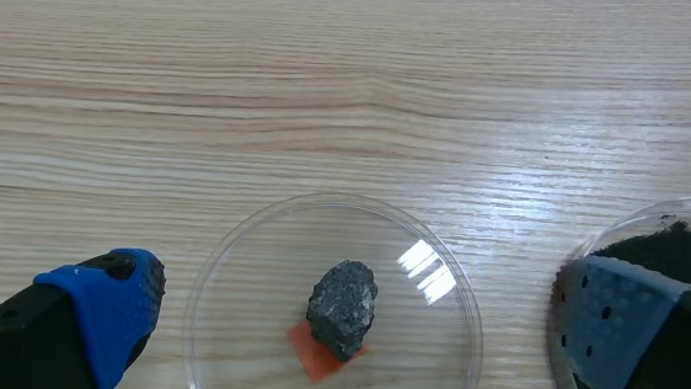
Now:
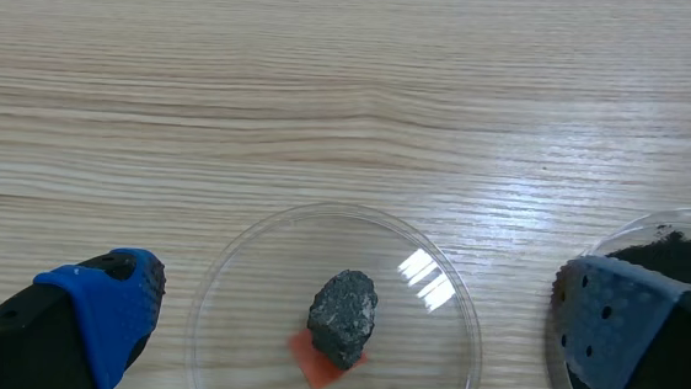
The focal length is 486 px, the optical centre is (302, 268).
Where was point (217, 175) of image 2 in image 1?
[214, 165]
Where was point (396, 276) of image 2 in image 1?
[397, 267]
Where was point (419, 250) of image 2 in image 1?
[420, 241]
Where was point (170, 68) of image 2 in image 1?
[167, 56]
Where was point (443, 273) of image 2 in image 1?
[444, 264]
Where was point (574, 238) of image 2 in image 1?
[577, 228]
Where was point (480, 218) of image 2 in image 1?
[481, 208]
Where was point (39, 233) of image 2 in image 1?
[35, 224]
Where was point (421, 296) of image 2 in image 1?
[421, 287]
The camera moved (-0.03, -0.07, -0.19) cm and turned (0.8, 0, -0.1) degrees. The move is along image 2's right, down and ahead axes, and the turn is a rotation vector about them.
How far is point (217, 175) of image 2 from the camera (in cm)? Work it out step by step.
In image 1: (214, 165)
Lens distortion: small
Without the rotation = (214, 165) rotated by (-0.8, 0, 0.1) degrees = (214, 172)
Shift in x = 214 − 217 = -3 px, too small to triangulate
Depth ≈ 18.0 cm
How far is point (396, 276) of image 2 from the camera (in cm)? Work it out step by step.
In image 1: (397, 267)
Lens distortion: small
Without the rotation = (397, 267) rotated by (-0.8, 0, 0.1) degrees = (397, 274)
Shift in y = 274 − 276 = -2 px, too small to triangulate
Depth ≈ 16.8 cm
